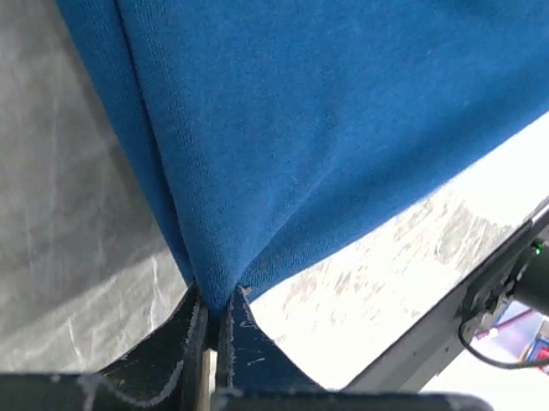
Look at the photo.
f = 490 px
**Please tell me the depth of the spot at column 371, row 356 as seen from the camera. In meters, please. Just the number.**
0.347

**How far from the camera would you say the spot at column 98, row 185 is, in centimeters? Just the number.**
13.5

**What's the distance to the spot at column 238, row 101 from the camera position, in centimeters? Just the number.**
14.8

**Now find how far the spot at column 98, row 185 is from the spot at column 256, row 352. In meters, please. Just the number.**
0.074

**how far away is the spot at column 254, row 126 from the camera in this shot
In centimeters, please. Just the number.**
15.4

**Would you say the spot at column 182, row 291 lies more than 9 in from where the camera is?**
No.

